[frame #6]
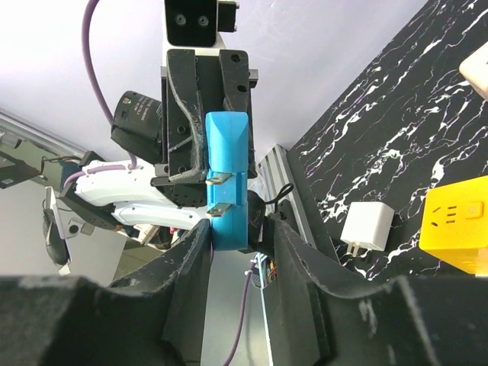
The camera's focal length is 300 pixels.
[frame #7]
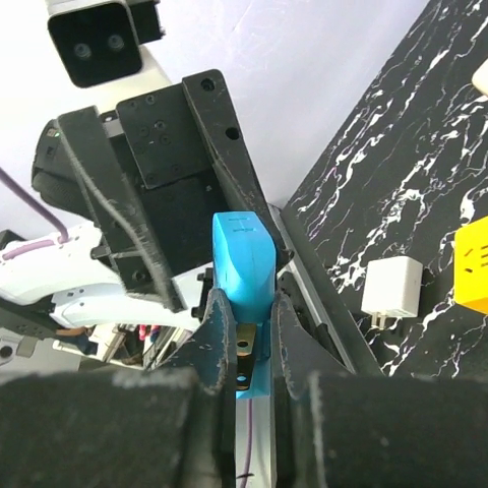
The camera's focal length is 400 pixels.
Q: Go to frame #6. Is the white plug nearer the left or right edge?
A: right
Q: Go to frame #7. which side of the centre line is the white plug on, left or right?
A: right
